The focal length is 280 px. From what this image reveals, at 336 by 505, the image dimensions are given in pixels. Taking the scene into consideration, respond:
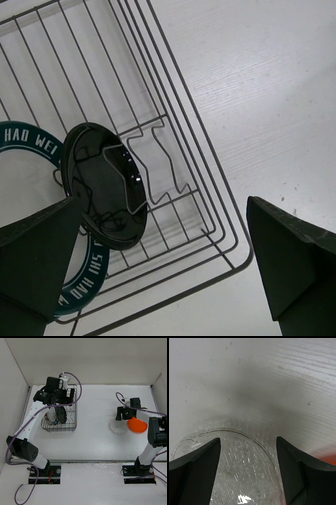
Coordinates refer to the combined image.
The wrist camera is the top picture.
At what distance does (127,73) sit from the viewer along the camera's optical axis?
38.7cm

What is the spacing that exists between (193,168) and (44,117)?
21.6 cm

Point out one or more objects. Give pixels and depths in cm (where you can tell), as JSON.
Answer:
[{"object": "black plate", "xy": [105, 186], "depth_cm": 31.1}, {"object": "rack wires", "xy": [185, 140]}]

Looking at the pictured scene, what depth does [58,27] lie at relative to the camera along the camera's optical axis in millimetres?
379

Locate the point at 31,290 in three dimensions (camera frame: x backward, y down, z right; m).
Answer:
(-0.100, 0.044, -0.049)

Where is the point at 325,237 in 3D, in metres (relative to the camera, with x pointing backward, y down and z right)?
(-0.086, 0.022, 0.050)

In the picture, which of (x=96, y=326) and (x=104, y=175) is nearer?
(x=104, y=175)

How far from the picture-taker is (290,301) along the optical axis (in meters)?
0.094

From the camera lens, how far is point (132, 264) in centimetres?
39.7

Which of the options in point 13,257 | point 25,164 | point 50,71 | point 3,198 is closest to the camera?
point 13,257

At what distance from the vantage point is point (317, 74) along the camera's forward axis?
0.397 m

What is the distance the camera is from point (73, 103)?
1.261 ft

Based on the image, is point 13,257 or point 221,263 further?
point 221,263

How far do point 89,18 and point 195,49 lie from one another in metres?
0.149

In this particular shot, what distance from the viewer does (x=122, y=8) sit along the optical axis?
38.1 centimetres

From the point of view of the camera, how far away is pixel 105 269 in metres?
0.329

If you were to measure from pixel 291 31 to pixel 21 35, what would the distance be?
14.71 inches

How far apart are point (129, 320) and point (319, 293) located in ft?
0.940
